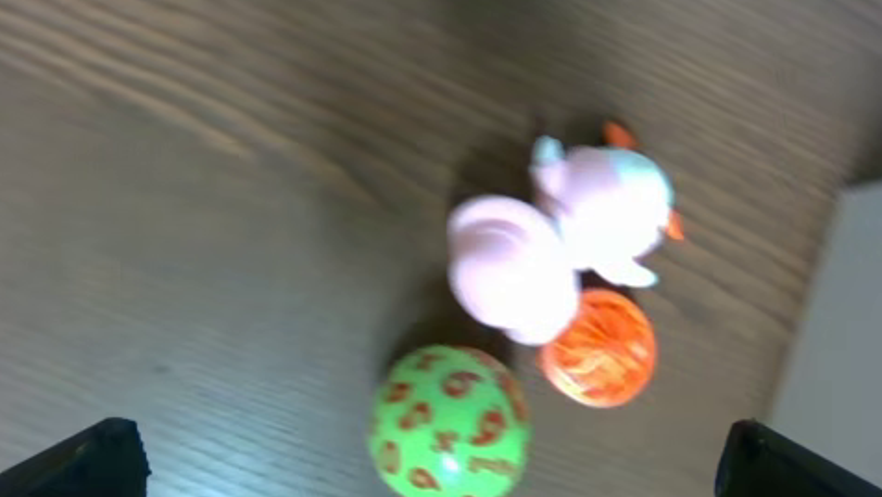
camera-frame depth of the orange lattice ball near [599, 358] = 26.9 cm
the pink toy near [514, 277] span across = 5.1 cm
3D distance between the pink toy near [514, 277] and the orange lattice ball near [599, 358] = 6.2 cm
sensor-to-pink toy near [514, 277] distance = 24.4 cm
